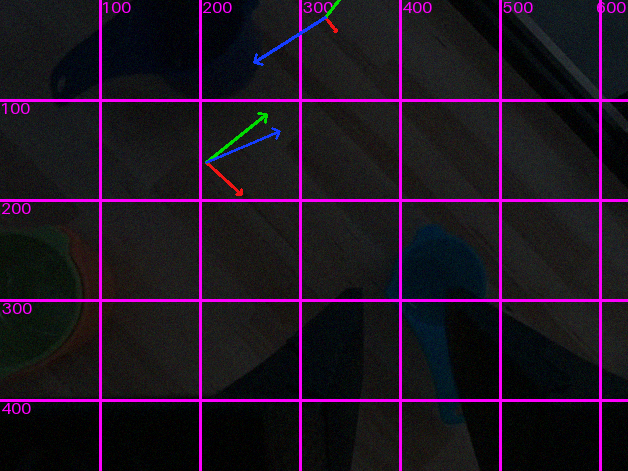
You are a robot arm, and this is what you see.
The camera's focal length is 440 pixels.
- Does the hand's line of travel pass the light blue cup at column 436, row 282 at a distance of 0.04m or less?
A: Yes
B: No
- B
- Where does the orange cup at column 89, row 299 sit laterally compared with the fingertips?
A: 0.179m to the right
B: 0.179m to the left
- B
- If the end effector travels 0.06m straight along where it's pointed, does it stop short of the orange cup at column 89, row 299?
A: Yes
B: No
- A
